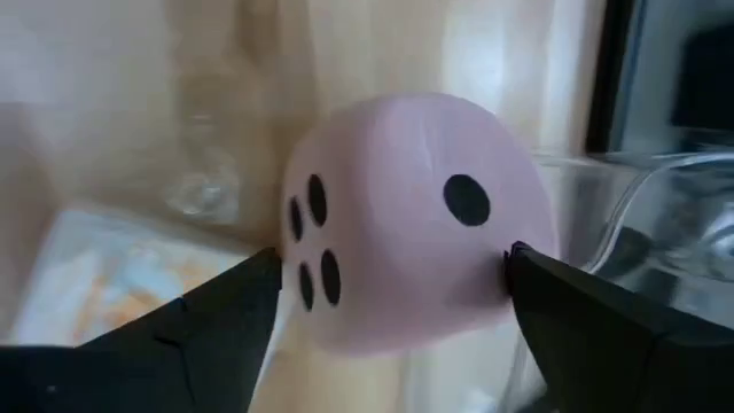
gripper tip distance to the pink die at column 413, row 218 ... 0.02 meters.
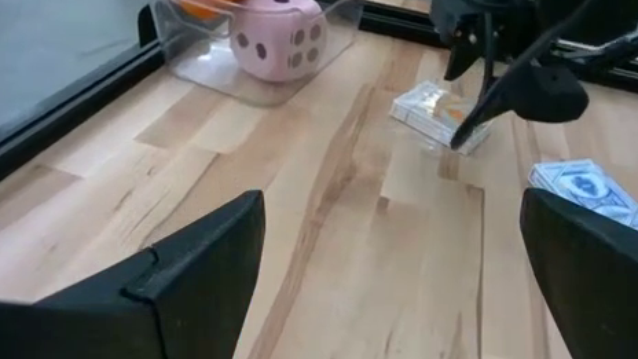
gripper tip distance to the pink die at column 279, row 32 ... 0.35 meters.
